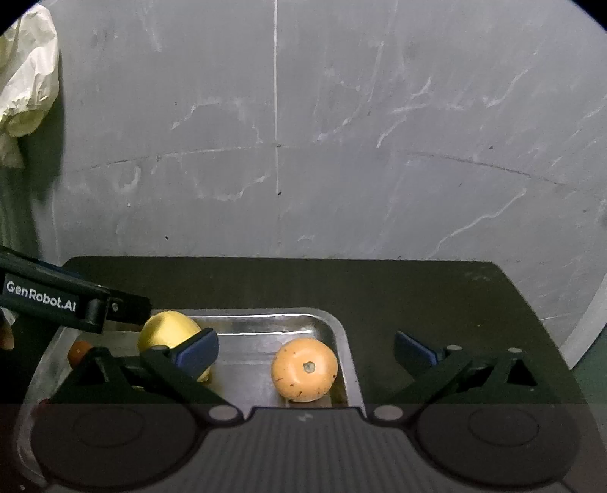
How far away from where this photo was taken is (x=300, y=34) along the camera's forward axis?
0.206 m

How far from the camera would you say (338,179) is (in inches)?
11.48

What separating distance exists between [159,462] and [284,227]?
0.979ft

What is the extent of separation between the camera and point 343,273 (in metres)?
0.317

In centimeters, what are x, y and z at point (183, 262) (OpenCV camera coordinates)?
(-15.9, -0.4, 33.3)

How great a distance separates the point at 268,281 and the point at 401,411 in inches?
10.17

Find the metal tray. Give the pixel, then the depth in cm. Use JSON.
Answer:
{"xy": [342, 334], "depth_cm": 22.0}

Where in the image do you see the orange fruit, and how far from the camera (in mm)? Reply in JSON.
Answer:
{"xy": [304, 370], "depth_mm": 169}

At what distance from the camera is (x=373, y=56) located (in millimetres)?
218

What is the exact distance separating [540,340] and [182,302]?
384 millimetres

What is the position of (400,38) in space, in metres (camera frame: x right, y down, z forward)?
(0.093, -0.230, 0.204)

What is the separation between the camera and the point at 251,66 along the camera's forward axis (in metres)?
0.225

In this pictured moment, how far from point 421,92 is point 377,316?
9.29 inches

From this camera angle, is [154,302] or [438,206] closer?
[154,302]

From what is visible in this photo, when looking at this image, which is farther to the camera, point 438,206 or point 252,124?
point 438,206

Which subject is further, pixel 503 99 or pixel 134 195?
pixel 134 195

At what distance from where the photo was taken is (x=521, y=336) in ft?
0.738

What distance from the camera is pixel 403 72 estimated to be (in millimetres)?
225

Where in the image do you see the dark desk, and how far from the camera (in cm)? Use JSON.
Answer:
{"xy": [417, 288], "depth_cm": 29.4}

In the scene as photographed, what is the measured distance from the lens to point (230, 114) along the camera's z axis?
25.3 centimetres
